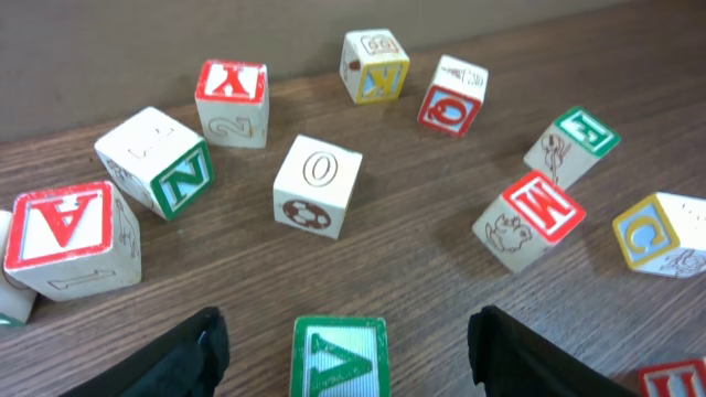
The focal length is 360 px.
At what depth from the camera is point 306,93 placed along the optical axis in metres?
0.219

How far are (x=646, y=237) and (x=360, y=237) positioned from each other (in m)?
0.141

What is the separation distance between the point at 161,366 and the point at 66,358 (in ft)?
0.291

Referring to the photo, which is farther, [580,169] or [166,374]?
[580,169]

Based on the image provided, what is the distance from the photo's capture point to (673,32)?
0.360 m

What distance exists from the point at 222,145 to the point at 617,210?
0.734 ft

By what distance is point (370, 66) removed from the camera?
0.651 ft

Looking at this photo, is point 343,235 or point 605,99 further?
point 605,99

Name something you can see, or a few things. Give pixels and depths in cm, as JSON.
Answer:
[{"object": "green-faced block", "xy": [340, 358], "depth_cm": 10.8}]

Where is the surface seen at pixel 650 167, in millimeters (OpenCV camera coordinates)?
(194, -21, 232)

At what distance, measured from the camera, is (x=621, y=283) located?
0.580ft

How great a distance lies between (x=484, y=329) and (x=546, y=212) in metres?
0.082

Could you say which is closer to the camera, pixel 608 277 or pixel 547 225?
pixel 547 225

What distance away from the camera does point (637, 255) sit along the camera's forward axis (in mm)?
179

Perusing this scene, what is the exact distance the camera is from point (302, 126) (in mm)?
203

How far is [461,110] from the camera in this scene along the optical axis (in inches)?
7.98

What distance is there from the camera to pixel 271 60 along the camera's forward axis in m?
0.213

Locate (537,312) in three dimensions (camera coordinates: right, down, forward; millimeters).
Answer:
(83, 51, 161)
